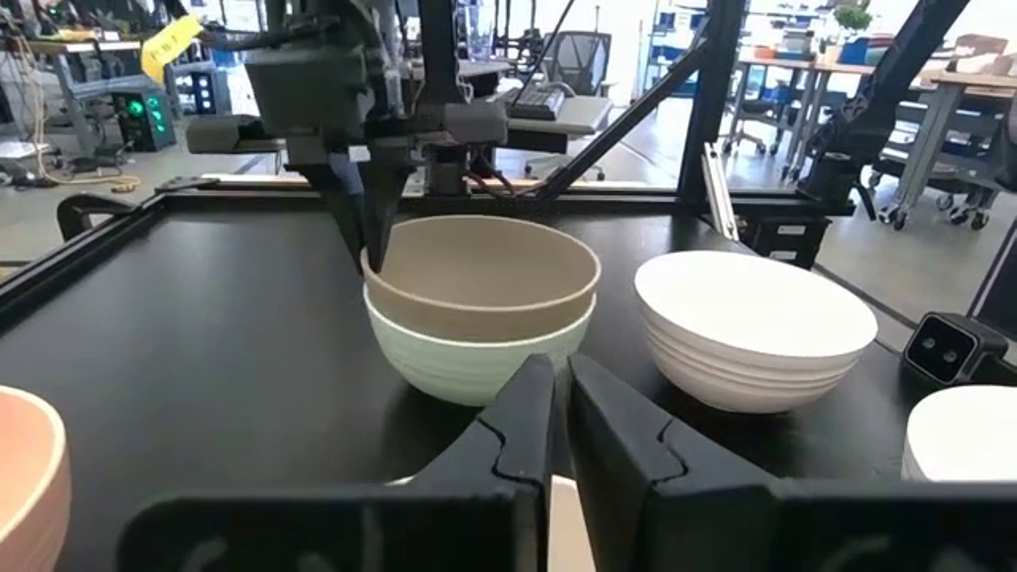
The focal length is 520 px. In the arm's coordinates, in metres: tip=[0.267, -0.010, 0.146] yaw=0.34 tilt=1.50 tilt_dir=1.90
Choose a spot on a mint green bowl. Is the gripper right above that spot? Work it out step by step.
Mint green bowl: pixel (461, 353)
Where the gripper would land: below the image
Error right in the image ≈ -0.035 m
Error up in the image ≈ 0.151 m
Image right, in the arm's axes = (cos(yaw), sin(yaw)) = (cos(0.34), sin(0.34)) = (0.943, 0.333)
Image up, in the arm's axes = (-sin(yaw), cos(yaw)) = (-0.333, 0.943)
Move = error right · image right + error up · image up = -0.035 · (0.943, 0.333) + 0.151 · (-0.333, 0.943) = (-0.083, 0.131) m
Target = tip + move = (0.267, -0.010) + (-0.083, 0.131) = (0.184, 0.121) m
Length of the move = √((-0.083)² + 0.131²) = 0.155 m
Lined up (within 0.02 m)? 0.155 ≥ 0.02, so no
